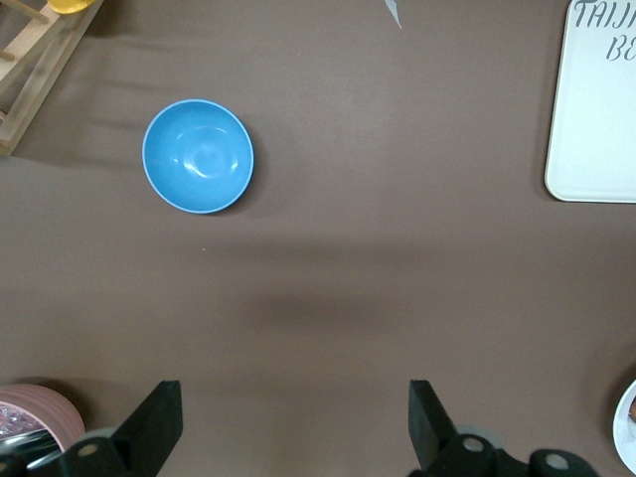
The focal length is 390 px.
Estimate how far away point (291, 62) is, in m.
0.489
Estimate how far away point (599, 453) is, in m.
0.594
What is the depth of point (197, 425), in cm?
58.7
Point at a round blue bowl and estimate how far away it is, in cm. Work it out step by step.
Position in the image: (197, 153)
Edges: (197, 99), (197, 213)
Size in the image = 213 - 99 = 114 px
Real size ~ 13.5 cm
Depth = focal length * real size / size in the image = 390 * 13.5 / 114 = 46.2 cm
